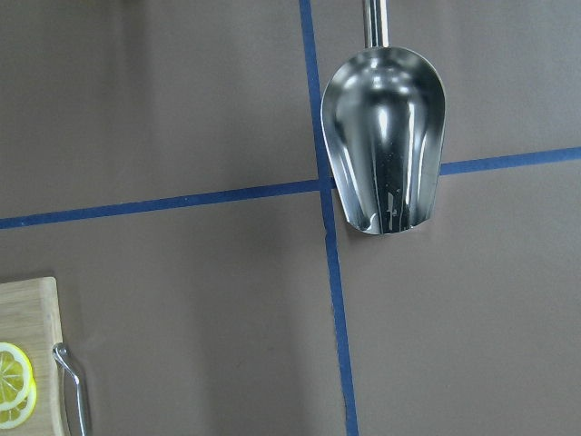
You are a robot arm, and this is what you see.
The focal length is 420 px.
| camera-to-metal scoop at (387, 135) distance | 13.0 in |
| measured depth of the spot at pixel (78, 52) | 15.8 in |
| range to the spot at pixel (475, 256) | 14.0 in |
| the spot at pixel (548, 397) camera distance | 13.5 in |
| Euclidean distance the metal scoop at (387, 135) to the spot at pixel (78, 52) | 12.0 in |
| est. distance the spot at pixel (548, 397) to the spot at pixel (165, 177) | 14.9 in |
